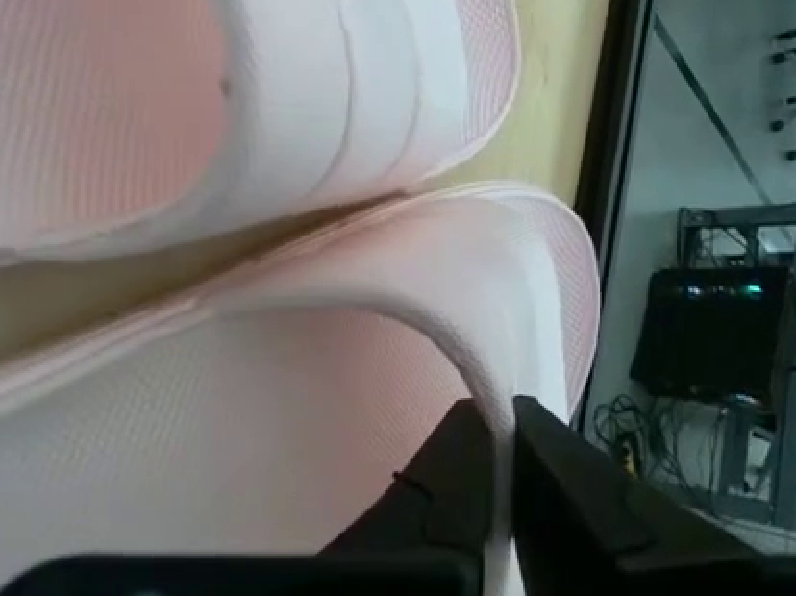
- the pink slide seen at (77, 114) lateral side relative to the gripper: Left
- the pink slide seen at (77, 114) along-axis offset from the gripper tips: 0.6 centimeters
- the pink slide seen at (77, 114) height off gripper centerline, wrist view: 5.2 centimeters up
